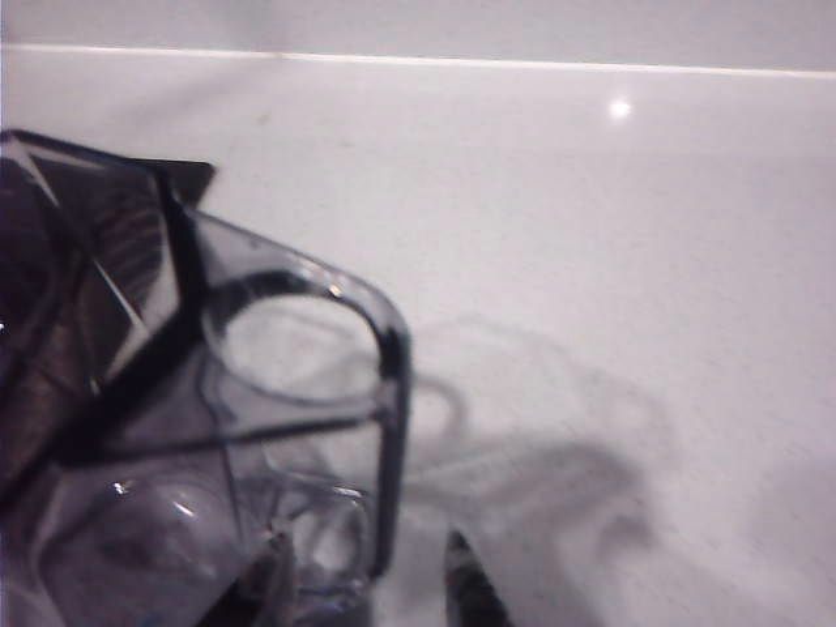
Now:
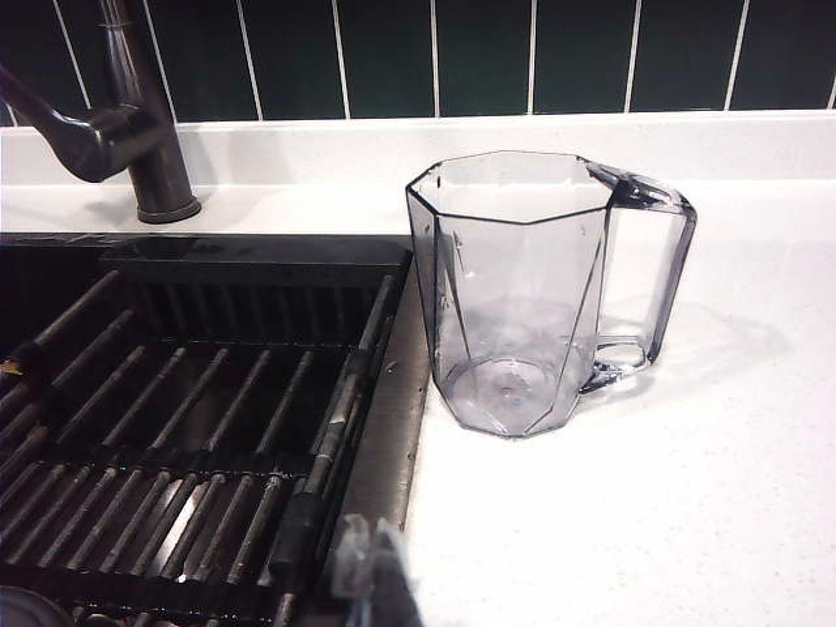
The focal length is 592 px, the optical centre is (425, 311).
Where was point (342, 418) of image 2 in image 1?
out of view
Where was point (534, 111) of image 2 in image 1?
out of view
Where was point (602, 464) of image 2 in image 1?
out of view
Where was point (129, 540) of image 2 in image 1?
out of view
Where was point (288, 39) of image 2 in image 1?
out of view
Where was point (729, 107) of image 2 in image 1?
out of view
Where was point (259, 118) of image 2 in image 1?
out of view
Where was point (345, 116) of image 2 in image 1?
out of view
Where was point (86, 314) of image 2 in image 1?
out of view
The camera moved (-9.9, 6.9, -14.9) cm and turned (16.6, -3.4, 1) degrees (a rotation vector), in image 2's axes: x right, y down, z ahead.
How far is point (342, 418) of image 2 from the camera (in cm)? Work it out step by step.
Match in image 1: out of view, so can't triangulate
Estimated depth ≈ 27.4 cm
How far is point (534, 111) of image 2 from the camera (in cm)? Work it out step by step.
Match in image 1: out of view, so can't triangulate
Estimated depth ≈ 49.4 cm
